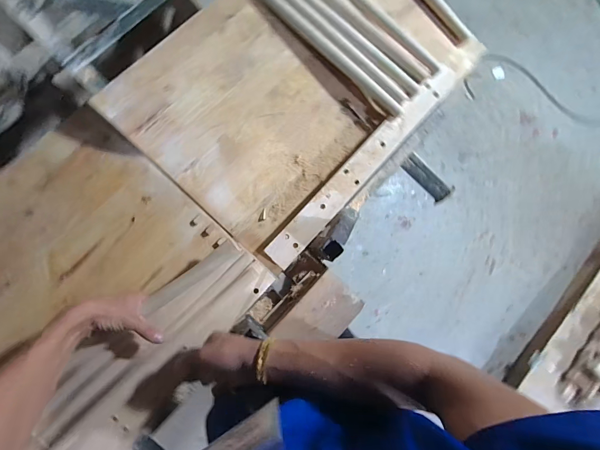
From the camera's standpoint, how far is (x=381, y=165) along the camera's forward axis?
0.603 meters

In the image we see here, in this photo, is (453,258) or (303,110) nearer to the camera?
(303,110)

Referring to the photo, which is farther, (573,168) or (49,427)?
(573,168)

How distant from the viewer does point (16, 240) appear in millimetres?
513

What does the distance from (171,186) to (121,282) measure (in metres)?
0.184

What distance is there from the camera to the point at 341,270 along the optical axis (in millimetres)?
1311

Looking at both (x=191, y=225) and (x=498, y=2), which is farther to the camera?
(x=498, y=2)

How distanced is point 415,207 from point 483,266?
15.69 inches

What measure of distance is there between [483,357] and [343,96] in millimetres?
1262

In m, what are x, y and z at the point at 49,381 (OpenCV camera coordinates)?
(-0.283, 0.177, 0.353)

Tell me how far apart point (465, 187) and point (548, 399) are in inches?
34.98

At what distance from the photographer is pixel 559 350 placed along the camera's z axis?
1259 mm

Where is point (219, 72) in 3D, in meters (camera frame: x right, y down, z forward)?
(-0.151, -0.289, 0.589)

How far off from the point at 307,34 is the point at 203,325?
57.6 cm

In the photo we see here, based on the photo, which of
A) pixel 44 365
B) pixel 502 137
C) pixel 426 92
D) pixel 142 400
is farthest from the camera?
pixel 502 137

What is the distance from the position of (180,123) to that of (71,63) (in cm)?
21.4

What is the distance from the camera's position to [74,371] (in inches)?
19.61

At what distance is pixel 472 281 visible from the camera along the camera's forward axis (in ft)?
4.575

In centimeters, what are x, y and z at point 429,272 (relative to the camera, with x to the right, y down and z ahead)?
(57.7, 21.3, 138.9)

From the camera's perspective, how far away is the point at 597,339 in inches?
48.00

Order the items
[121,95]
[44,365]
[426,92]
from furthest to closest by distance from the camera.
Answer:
1. [426,92]
2. [121,95]
3. [44,365]

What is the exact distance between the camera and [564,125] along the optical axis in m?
1.517

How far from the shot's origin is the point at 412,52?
604mm
